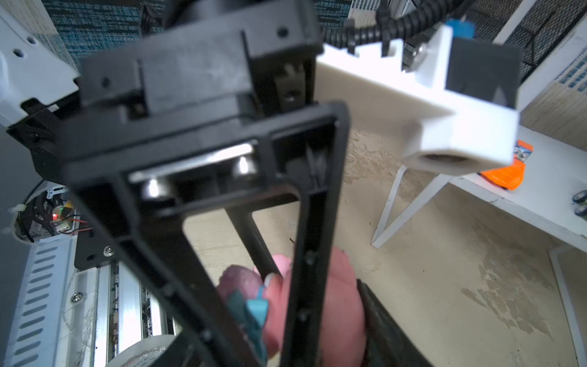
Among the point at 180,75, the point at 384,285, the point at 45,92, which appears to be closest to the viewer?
the point at 180,75

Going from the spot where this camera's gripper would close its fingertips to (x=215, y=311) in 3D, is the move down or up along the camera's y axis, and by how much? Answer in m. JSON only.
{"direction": "up", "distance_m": 0.017}

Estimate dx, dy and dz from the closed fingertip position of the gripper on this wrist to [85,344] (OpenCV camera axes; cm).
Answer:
(-20.3, 10.3, 11.1)

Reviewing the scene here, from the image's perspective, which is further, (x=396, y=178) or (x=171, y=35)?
(x=396, y=178)

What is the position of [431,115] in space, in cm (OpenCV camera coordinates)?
(5.8, -2.5, 8.4)

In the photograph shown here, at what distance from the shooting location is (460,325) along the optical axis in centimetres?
27.3

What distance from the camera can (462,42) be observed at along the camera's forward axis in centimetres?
8.2

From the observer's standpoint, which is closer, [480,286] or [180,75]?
[180,75]

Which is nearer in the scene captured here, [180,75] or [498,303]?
[180,75]

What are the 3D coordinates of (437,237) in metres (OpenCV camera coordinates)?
(0.254, 0.093, 0.358)

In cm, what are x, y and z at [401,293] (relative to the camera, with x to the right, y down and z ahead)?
(15.6, 14.7, 28.8)

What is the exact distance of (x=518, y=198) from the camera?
0.195 m

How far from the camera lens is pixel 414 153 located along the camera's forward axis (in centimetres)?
9.3

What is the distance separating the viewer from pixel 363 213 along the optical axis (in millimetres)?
366

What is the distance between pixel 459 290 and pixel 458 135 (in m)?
0.335

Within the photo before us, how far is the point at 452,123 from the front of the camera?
0.265 feet

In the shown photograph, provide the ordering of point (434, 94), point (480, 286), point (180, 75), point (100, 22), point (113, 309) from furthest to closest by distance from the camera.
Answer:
1. point (100, 22)
2. point (480, 286)
3. point (113, 309)
4. point (434, 94)
5. point (180, 75)

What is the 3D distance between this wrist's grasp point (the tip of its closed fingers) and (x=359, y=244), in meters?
0.259

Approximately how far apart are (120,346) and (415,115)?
1.037 feet

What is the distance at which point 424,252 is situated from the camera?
1.098 feet

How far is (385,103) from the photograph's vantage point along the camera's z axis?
87 mm

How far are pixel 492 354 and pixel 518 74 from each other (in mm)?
343

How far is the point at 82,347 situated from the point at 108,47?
19.93 inches

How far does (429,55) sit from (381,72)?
0.025 m

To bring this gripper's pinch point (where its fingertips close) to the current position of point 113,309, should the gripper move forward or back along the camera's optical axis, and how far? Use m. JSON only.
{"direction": "forward", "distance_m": 0.137}

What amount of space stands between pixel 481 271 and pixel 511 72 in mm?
376

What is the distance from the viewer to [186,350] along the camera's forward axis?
58 millimetres
